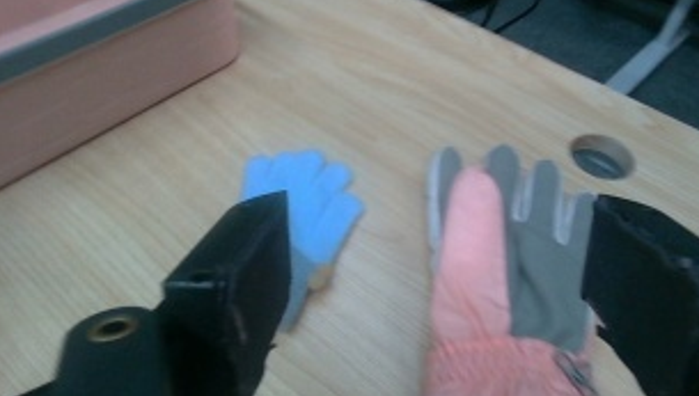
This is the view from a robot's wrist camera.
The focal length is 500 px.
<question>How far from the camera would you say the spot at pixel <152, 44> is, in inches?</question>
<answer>14.6 in</answer>
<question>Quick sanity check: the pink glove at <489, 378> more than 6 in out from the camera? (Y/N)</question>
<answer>Y</answer>
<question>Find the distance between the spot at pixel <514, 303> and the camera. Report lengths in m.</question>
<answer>0.251 m</answer>
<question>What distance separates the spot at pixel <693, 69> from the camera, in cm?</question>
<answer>142.3 cm</answer>
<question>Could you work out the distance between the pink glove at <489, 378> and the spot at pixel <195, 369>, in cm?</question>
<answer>18.4 cm</answer>
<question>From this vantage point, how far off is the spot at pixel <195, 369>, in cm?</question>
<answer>7.3 cm</answer>
